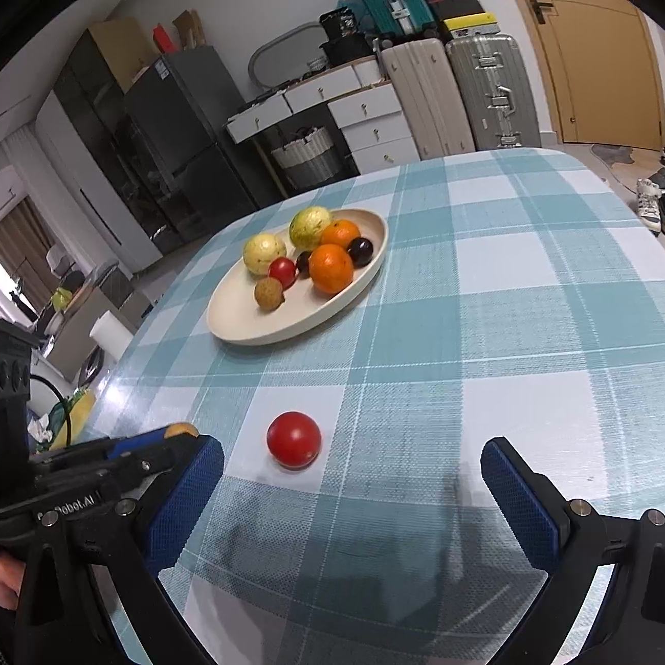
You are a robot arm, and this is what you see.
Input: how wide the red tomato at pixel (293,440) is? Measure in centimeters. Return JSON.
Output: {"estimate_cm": 3.3}
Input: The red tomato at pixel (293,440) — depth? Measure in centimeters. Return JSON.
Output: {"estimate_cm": 16.2}
